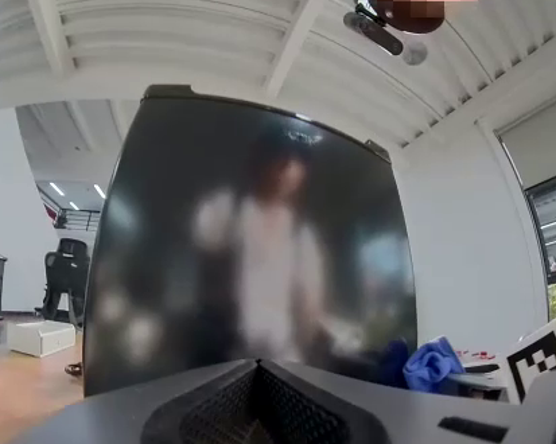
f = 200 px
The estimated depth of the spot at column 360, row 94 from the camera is seventy-seven inches.
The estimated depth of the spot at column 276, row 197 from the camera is nine inches.
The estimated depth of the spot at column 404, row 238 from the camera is twelve inches.
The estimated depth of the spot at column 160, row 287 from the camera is six inches.
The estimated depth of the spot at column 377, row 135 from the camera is ninety-five inches.
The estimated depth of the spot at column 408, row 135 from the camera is ninety-four inches.
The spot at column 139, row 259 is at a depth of six inches.
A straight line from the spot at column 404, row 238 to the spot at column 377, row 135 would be one hundred two inches long.
